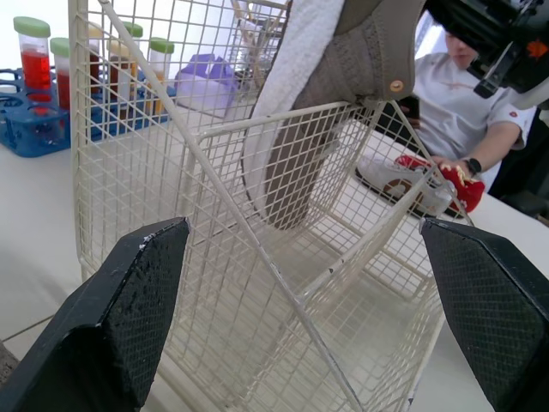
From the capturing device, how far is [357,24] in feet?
0.701

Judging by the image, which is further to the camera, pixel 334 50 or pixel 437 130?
pixel 437 130

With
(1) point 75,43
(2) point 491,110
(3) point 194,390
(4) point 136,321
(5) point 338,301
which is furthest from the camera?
(2) point 491,110

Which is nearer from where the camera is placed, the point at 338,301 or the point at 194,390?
the point at 194,390

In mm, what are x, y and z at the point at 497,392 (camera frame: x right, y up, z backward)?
(43, -37, -66)

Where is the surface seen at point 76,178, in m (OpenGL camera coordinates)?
(-0.125, 0.017, -0.207)

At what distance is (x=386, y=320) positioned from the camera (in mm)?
340

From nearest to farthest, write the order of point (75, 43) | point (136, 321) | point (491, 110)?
1. point (136, 321)
2. point (75, 43)
3. point (491, 110)

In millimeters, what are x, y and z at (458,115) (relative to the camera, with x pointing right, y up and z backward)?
(579, 290, -1083)

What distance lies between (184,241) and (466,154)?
115.8 centimetres

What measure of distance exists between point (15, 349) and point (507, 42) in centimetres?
37.4

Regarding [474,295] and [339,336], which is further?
[339,336]

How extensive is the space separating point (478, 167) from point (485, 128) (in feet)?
0.787

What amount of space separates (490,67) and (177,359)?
295 millimetres

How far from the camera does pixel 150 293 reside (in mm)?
71

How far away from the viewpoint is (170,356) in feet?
0.792

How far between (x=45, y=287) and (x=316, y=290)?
229 mm

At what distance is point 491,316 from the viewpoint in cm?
6.9

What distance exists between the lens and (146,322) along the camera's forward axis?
69 millimetres

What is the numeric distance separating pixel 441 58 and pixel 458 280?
1.299 metres

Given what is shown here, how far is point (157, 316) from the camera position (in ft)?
0.245

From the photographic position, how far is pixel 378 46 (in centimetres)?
21.7

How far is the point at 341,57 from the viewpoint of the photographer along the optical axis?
224 millimetres
